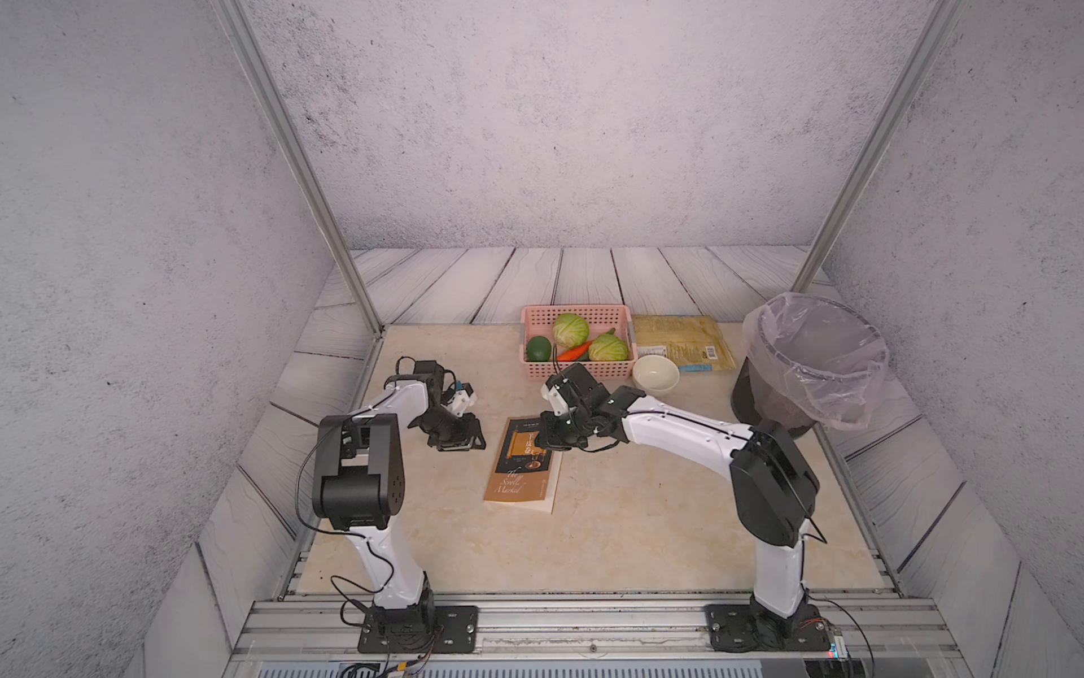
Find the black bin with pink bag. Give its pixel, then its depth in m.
(808, 357), 0.958 m
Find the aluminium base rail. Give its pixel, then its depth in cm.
(896, 640), 72.8 cm
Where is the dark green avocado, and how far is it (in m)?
(538, 348), 1.126 m
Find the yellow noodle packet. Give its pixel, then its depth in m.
(697, 343), 1.163 m
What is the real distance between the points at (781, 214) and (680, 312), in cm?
35.3
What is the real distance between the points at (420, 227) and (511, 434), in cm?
54.7
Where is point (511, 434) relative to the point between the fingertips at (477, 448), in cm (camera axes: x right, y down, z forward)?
7.2, -2.3, 3.8
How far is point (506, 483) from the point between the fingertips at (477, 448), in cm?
10.4
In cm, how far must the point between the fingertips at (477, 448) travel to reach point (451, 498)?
11.6
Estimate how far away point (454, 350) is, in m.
1.193
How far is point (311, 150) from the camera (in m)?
0.896
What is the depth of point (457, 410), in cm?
89.0
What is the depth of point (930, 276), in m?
0.771
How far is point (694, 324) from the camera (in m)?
1.222
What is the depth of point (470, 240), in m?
1.069
